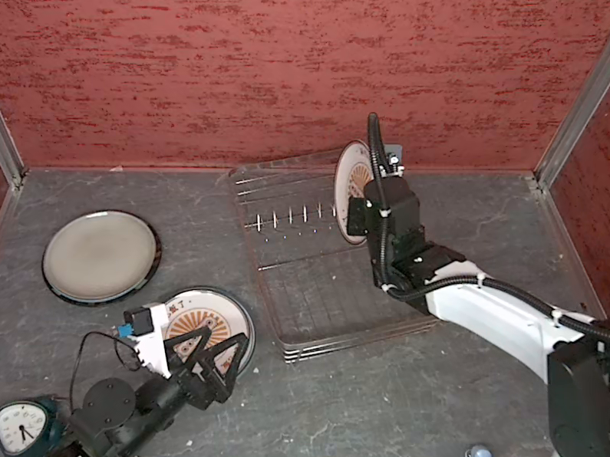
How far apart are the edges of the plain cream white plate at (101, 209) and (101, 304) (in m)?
0.20
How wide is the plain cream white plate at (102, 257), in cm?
22.1
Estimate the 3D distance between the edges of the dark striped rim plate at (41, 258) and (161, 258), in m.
0.22
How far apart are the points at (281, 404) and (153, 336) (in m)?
0.31
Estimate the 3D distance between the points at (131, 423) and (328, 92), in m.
0.76
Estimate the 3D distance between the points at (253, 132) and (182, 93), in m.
0.18
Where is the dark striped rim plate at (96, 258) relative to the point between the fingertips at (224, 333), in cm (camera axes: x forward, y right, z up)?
28.8, -26.0, 8.7
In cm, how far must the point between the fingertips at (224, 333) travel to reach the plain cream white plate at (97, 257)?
39.7
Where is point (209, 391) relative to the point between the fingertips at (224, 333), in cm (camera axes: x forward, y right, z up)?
-7.2, -1.4, -5.9
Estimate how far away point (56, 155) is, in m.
1.26
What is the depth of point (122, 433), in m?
0.61
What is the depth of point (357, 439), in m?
0.87
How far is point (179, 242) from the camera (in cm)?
112.2
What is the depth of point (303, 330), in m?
0.99
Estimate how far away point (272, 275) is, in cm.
106.0
